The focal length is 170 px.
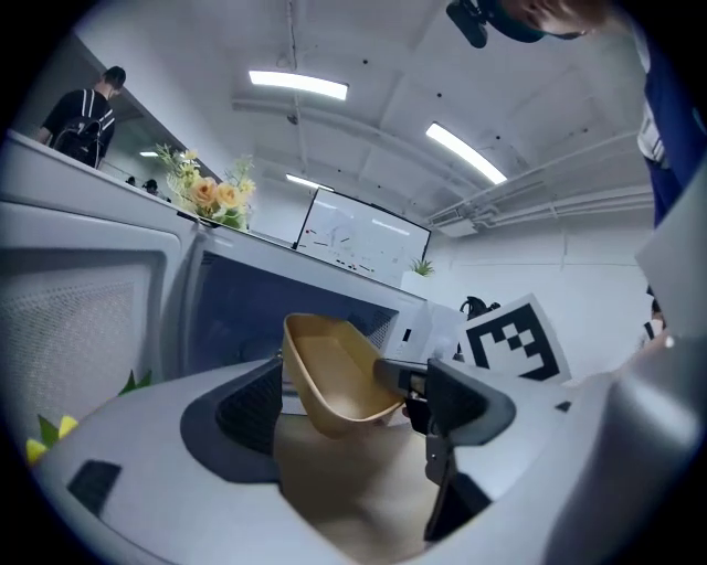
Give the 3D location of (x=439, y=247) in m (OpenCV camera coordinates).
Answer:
(2.459, -0.990, 4.557)

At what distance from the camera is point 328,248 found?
1.46 meters

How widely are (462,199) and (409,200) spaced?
4.406 feet

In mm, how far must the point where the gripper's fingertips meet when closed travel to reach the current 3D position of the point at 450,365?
57

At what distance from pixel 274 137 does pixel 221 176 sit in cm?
141.0

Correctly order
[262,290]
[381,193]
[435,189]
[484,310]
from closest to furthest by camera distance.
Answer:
[262,290] → [484,310] → [435,189] → [381,193]

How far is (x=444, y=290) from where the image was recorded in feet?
12.85

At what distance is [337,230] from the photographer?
1.47 meters

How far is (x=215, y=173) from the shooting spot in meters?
2.43

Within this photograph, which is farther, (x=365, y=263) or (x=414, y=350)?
(x=365, y=263)

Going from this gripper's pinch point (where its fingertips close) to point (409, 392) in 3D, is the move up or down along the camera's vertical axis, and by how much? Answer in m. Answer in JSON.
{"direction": "down", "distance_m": 0.054}

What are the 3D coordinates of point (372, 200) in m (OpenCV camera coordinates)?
(0.485, -2.268, 4.371)

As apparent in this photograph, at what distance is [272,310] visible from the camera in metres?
0.41

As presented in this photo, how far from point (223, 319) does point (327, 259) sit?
118.6 centimetres

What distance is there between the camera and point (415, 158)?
2.56 m

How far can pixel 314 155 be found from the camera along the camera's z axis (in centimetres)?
324.4

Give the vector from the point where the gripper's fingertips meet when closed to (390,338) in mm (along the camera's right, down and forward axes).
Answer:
(49, 39, 149)

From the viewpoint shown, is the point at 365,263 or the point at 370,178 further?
the point at 370,178

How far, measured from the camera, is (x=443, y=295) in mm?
3908

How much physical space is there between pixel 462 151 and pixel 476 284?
2.64 metres

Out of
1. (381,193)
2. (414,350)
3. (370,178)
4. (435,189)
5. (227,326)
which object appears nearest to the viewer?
(414,350)

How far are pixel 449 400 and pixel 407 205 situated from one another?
4.91m

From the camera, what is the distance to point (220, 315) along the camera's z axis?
30.2cm

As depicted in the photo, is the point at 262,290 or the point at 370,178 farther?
the point at 370,178

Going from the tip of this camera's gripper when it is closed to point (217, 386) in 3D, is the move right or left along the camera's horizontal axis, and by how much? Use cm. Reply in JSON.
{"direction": "left", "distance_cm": 5.4}

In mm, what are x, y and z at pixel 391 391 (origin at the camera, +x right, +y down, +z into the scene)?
(39, 120, 160)

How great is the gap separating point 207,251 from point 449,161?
11.783 ft
